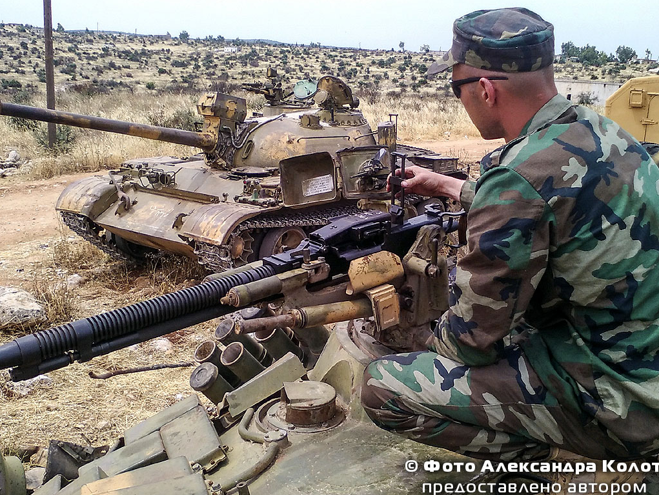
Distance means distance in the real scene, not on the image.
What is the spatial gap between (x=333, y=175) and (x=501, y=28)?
565cm

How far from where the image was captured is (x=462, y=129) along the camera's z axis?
73.5 feet

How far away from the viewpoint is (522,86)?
2.12 m

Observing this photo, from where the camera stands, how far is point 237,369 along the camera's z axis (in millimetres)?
3281

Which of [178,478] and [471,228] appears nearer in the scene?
[471,228]

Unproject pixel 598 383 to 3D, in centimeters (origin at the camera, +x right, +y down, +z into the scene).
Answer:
(80, 40, 201)

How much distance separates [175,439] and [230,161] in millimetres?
5843

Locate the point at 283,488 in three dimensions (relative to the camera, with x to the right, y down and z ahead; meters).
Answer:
(-0.17, 0.87, 2.42)

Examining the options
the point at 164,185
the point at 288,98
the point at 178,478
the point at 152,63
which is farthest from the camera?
the point at 152,63

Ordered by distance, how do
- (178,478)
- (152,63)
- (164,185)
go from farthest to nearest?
(152,63)
(164,185)
(178,478)

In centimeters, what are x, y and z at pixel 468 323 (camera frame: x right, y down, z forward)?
(43, 23, 208)

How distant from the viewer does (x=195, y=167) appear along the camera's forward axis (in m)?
8.54

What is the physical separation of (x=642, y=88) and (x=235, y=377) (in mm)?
5484

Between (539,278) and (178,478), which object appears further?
(178,478)

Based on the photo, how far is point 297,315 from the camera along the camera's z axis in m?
2.75

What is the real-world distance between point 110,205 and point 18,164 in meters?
8.32

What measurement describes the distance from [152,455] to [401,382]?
1.19 metres

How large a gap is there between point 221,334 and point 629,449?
6.15 ft

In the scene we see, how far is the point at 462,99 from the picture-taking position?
2.26m

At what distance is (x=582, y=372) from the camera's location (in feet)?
6.65

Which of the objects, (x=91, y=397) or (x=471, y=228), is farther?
(x=91, y=397)

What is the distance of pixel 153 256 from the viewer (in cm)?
926

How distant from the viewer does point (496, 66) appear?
2097 mm
